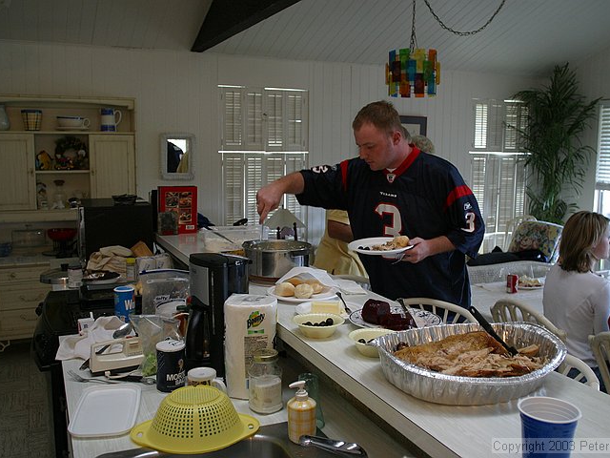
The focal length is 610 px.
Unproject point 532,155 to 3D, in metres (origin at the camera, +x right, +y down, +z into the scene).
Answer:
(2.67, -0.87, 7.10)

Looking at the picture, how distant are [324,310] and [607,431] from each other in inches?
37.7

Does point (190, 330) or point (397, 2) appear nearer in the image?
point (190, 330)

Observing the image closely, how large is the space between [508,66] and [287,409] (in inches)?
242

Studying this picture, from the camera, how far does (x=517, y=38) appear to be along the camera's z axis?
6.20 meters

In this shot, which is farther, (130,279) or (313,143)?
(313,143)

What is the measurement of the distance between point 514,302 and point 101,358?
6.03 ft

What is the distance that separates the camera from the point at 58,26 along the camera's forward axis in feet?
15.8

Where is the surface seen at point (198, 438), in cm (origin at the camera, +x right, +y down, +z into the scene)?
(-26, 50, 148)

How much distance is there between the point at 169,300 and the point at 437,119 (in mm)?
4838

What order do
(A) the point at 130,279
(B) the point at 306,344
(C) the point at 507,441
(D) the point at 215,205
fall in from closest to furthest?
(C) the point at 507,441 < (B) the point at 306,344 < (A) the point at 130,279 < (D) the point at 215,205

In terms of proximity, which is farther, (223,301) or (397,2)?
(397,2)

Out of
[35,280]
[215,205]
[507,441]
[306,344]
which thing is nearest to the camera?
[507,441]

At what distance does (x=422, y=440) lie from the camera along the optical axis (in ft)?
3.74

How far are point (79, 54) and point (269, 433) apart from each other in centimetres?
442

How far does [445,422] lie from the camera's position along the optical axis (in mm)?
1165

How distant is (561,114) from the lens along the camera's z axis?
6.85 m

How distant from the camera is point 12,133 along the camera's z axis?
15.6 feet

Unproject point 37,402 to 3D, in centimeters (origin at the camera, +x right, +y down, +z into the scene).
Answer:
(-179, 116, 413)

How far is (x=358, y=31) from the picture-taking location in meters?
5.62

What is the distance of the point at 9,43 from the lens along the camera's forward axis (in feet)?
16.0

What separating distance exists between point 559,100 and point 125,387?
6.36 m

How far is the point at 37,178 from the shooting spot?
199 inches
